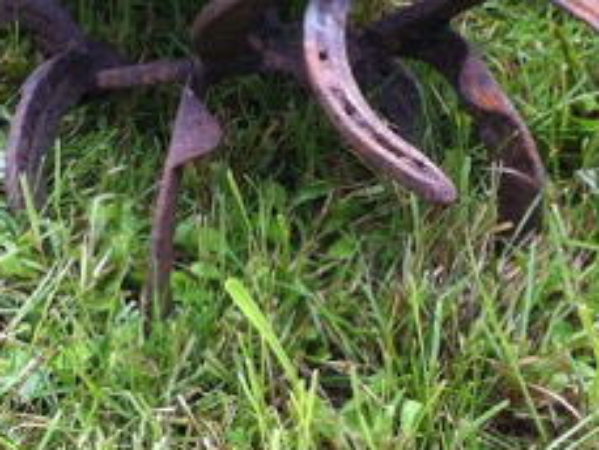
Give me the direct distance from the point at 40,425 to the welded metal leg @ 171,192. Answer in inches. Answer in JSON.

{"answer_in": 4.2}

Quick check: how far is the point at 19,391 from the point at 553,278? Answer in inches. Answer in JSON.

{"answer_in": 8.4}

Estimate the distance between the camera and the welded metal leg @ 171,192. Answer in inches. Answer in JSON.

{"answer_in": 28.4}

